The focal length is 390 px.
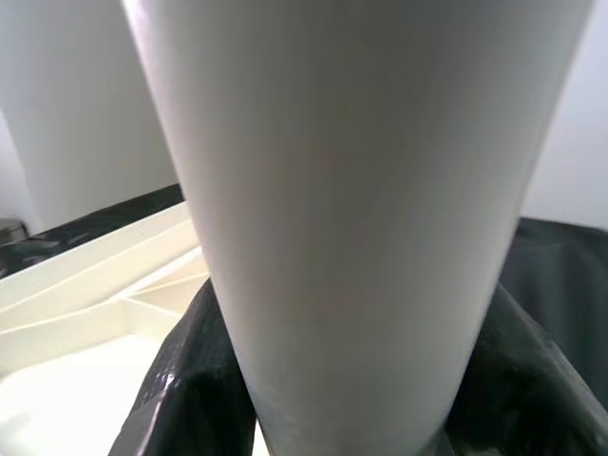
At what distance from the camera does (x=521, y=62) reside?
0.04 metres

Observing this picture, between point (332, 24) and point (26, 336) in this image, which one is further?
point (26, 336)

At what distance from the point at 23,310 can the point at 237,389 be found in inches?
11.42

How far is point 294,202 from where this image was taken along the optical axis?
46 millimetres

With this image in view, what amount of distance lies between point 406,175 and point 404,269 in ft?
0.04

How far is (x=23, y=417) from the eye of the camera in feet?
0.66

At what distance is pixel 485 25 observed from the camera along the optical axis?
0.04 metres

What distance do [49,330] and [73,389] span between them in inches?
2.76

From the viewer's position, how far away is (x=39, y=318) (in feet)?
0.91

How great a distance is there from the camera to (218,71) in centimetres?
4.1

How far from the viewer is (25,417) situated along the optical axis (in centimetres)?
20.0

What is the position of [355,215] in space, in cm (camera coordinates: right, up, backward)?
(0.6, 0.1, -4.6)

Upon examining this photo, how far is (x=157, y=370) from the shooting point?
0.06 meters

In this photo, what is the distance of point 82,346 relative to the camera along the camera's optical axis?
0.843 feet

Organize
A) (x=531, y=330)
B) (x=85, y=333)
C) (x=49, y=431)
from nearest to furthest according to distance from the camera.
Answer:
(x=531, y=330)
(x=49, y=431)
(x=85, y=333)

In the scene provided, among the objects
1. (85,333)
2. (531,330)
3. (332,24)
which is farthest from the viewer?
(85,333)

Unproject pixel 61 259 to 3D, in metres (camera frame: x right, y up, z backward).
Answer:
(-0.206, -0.031, -0.327)

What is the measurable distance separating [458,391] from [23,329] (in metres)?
0.31

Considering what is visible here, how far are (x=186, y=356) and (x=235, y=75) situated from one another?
42 millimetres

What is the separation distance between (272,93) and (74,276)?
32.6 cm

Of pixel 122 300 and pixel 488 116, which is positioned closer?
pixel 488 116

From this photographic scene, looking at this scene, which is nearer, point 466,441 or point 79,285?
point 466,441

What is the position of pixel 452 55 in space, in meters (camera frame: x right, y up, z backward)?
(0.015, 0.016, -0.037)
